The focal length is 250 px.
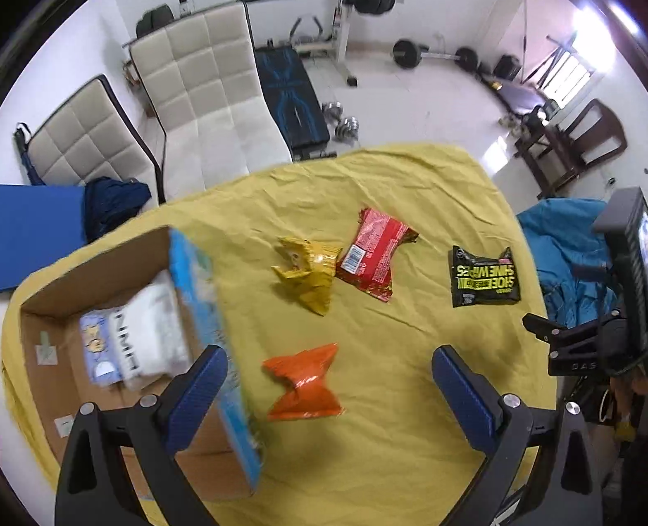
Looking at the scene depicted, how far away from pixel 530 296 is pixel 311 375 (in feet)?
1.186

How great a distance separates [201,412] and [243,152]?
76.6 cm

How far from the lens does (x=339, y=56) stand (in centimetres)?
138.8

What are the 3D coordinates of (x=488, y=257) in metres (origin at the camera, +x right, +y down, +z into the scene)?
(0.244, -0.011, 0.319)

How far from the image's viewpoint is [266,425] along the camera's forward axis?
0.252 metres

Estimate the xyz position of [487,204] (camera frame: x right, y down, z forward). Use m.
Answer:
(0.268, -0.099, 0.348)

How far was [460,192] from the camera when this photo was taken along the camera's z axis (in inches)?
13.78

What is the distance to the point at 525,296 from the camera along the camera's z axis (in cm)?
30.9

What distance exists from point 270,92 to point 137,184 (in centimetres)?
88.4

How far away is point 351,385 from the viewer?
0.275m

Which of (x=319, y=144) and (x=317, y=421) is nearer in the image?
(x=317, y=421)

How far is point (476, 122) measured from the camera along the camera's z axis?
4.674 ft

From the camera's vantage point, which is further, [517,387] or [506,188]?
[506,188]

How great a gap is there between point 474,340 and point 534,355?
14.2 centimetres

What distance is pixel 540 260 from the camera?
0.561m

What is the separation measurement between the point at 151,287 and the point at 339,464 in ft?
1.017

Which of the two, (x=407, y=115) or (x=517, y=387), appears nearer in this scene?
(x=517, y=387)

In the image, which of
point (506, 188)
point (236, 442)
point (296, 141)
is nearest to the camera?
point (236, 442)

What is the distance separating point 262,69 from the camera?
3.784ft

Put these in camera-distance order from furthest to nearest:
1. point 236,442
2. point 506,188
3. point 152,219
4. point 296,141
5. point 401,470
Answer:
point 506,188, point 296,141, point 152,219, point 401,470, point 236,442

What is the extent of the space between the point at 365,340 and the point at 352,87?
1.697 metres

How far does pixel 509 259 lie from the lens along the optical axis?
1.005 feet

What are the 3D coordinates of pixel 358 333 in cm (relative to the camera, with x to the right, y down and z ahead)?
(4.1, 8.4, 29.3)
